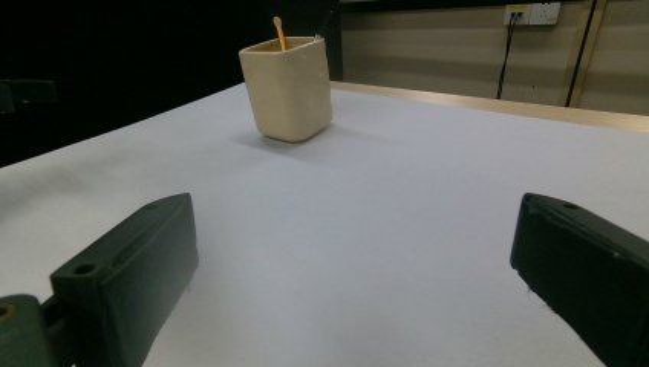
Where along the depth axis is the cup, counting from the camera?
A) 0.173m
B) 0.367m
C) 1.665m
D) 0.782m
B)

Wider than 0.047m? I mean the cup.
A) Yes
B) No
A)

